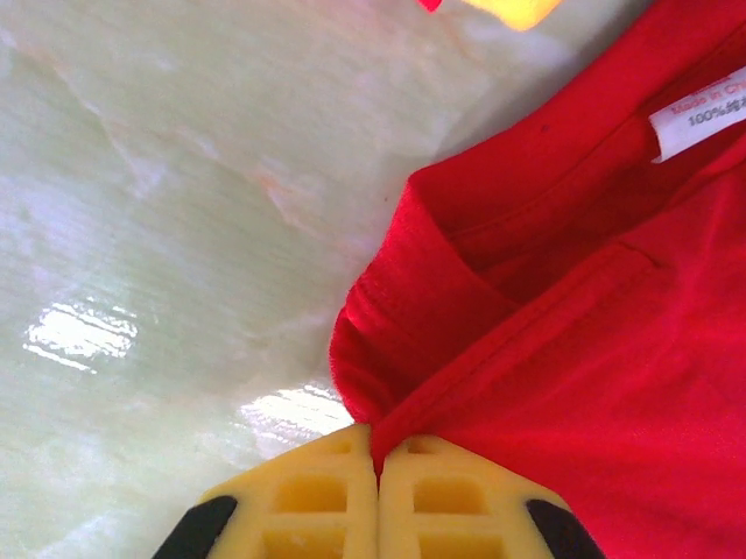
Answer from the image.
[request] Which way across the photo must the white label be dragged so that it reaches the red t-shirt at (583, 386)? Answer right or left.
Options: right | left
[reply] left
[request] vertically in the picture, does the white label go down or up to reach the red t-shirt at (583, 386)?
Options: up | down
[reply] down
